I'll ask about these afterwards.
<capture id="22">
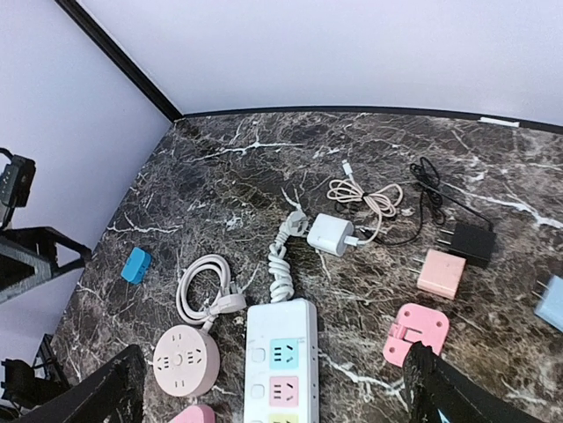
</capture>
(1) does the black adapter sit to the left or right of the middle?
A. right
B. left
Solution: A
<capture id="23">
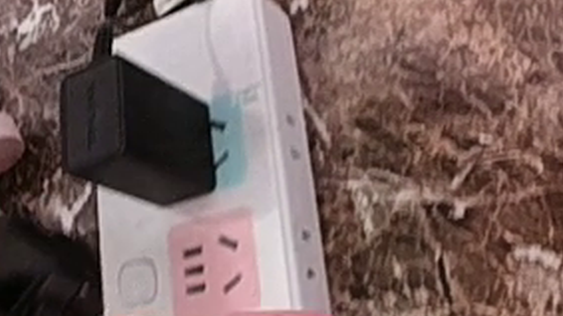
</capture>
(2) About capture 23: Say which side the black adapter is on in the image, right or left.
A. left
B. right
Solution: A
